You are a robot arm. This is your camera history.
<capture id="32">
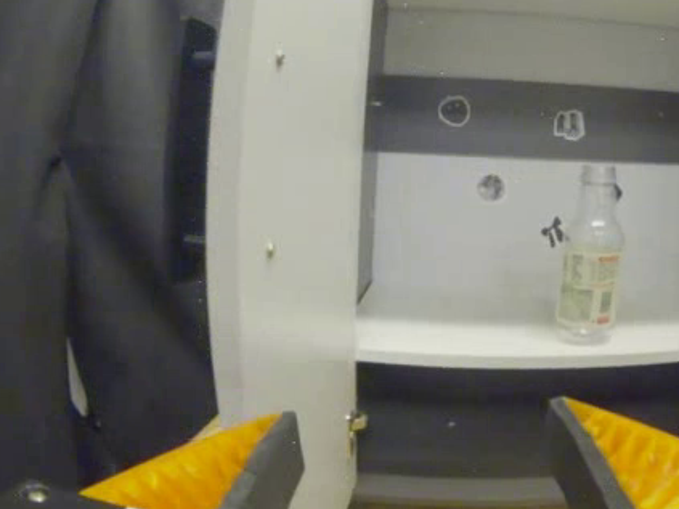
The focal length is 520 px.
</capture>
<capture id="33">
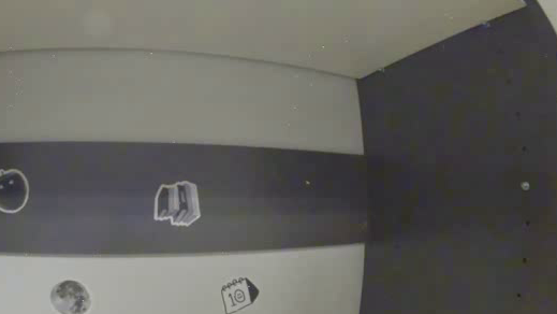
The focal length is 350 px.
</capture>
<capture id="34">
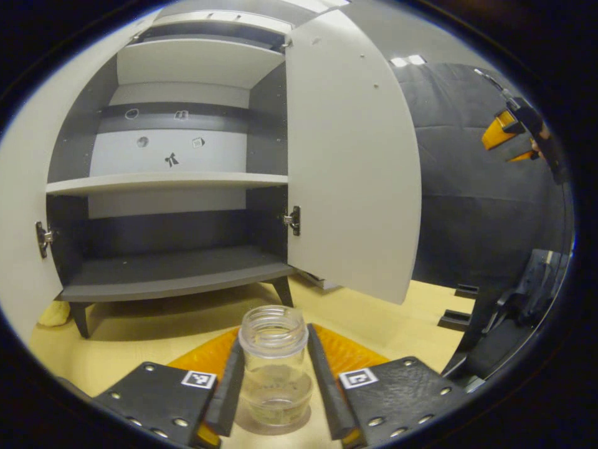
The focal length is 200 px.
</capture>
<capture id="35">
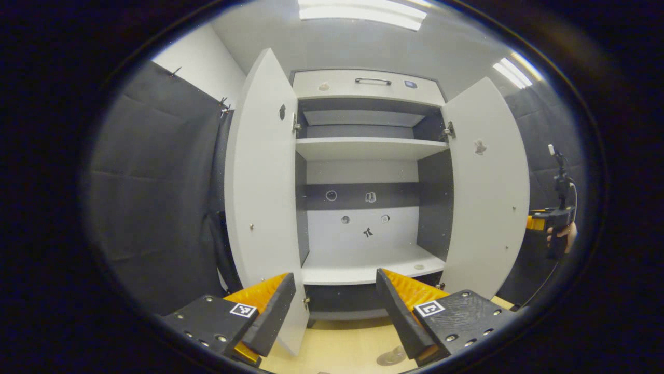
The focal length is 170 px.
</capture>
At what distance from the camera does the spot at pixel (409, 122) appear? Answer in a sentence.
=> It's roughly 62.4cm from the lens.
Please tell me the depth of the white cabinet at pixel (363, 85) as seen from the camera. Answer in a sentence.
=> That's 43.8cm.
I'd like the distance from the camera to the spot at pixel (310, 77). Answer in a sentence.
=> That's 45.1cm.
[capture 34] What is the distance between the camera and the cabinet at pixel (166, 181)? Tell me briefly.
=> Depth: 26.2cm.
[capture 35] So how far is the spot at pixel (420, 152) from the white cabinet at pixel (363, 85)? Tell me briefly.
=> Around 34.8cm.
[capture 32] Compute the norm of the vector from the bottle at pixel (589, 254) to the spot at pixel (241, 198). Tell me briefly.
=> Around 39.8cm, point to point.
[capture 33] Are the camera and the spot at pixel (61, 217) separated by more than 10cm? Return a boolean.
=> True
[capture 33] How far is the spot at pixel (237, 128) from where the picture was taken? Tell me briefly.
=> Somewhere near 36.2cm.
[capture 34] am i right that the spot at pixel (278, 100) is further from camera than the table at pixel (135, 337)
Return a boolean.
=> True
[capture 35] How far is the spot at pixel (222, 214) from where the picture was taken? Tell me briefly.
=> About 88.2cm from the camera.
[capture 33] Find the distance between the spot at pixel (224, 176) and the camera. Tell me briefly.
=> Looks like 34.4cm.
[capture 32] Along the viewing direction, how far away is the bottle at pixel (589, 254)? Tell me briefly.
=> About 47.6cm.
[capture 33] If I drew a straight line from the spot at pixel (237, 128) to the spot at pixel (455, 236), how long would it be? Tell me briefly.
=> About 25.4cm apart.
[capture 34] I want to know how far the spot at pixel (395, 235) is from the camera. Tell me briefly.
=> Approximately 23.8cm.
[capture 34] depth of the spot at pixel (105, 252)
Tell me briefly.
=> 36.5cm from the camera.
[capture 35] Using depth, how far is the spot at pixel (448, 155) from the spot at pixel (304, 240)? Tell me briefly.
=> About 63.8cm, straight-line.
